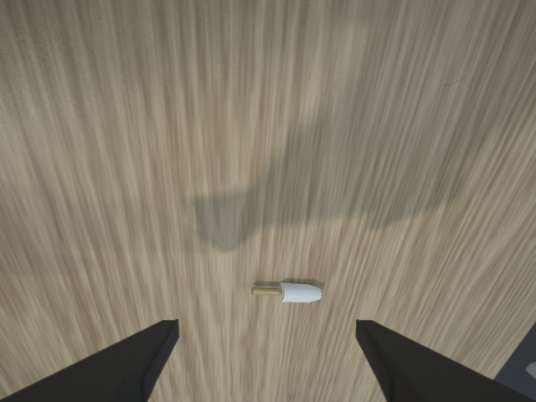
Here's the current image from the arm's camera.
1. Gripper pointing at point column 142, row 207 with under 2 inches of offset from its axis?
No.
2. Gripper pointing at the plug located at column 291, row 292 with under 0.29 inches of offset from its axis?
No.
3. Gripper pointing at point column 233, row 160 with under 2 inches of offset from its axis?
No.
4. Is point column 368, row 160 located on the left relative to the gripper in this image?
No.
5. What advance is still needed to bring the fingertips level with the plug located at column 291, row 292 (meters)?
0.053 meters.
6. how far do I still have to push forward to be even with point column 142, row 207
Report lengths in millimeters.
25 millimeters.
